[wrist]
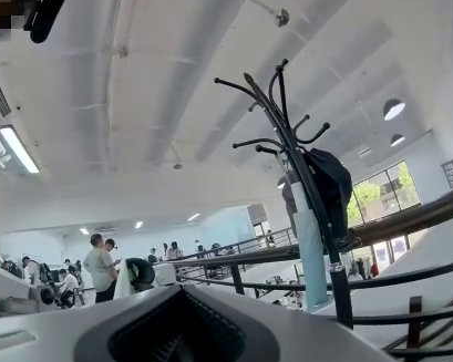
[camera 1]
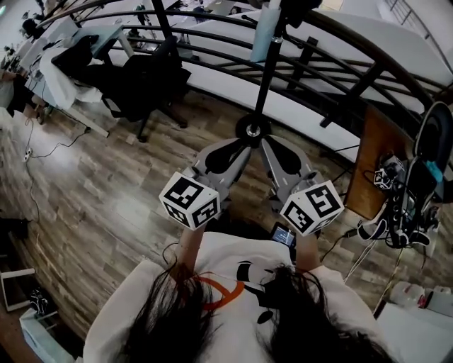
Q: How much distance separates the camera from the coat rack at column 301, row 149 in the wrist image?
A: Roughly 0.55 metres
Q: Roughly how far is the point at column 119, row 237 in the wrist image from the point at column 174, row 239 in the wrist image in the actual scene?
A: Roughly 1.61 metres
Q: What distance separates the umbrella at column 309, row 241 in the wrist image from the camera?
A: Roughly 0.43 metres
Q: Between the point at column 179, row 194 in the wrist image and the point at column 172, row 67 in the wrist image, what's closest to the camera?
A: The point at column 172, row 67 in the wrist image
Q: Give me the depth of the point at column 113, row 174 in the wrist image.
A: Roughly 3.50 metres
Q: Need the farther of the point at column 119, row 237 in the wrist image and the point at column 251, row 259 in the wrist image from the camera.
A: The point at column 119, row 237 in the wrist image
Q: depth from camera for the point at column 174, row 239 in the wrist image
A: Roughly 4.59 metres
